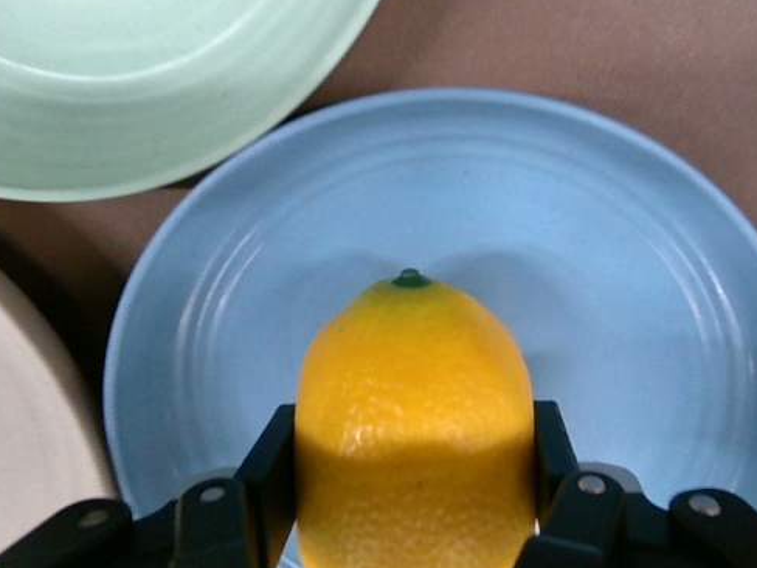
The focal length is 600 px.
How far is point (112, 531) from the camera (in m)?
0.102
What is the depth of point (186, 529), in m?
0.101
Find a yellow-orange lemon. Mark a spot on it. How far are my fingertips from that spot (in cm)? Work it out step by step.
Where the fingertips would meet: at (417, 429), depth ≈ 16.4 cm
Yellow-orange lemon: at (414, 426), depth ≈ 12.1 cm
Forward = object depth − fingertip depth = 12.1 − 16.4 = -4.3 cm
Right of the fingertips ≈ 0.2 cm
Down from the fingertips ≈ -1.6 cm
Total distance = √(forward² + right² + down²) = √((-4.3)² + 0.2² + (-1.6)²) = 4.6 cm
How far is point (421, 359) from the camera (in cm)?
12.8
